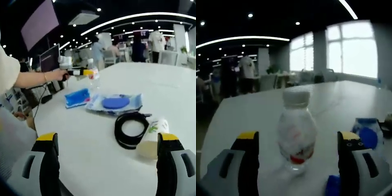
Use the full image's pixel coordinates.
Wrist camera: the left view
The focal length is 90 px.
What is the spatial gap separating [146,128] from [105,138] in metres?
0.11

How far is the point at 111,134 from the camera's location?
224 millimetres

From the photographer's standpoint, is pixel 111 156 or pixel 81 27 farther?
pixel 81 27

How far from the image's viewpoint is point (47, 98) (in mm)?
545

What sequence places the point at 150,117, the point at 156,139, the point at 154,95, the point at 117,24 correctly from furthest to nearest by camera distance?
the point at 117,24
the point at 154,95
the point at 150,117
the point at 156,139

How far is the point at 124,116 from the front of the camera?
24.8 centimetres

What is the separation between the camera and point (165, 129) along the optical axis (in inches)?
4.99

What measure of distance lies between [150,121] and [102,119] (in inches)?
6.08

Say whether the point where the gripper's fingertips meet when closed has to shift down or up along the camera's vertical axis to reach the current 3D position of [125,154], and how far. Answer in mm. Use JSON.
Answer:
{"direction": "down", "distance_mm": 79}

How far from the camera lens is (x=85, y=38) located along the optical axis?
14.888 feet

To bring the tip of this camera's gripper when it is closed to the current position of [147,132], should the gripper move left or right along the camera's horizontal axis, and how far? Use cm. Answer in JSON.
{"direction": "right", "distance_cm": 7.5}

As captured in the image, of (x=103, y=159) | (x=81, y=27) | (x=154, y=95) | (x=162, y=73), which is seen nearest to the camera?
(x=103, y=159)

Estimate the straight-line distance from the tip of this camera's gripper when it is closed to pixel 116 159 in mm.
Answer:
93

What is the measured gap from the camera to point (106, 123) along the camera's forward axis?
0.27 metres

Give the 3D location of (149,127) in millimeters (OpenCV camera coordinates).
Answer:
(110, 67, 157)

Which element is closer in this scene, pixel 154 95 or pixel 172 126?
pixel 172 126

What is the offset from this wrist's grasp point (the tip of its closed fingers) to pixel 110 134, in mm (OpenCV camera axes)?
(8, 49, 98)

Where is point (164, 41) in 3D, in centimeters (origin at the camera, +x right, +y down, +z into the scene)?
(180.5, -159.1, 149.7)

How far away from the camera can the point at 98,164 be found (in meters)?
0.15

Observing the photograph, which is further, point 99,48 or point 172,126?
point 99,48

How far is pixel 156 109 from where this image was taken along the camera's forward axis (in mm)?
248

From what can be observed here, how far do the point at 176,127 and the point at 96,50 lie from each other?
320.1 centimetres

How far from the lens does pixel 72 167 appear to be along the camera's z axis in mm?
156

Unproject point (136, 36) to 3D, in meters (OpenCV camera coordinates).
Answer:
(1.278, -2.133, 2.239)

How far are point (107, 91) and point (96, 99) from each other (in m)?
0.10

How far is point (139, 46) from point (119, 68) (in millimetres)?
1747

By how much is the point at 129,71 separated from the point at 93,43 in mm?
2724
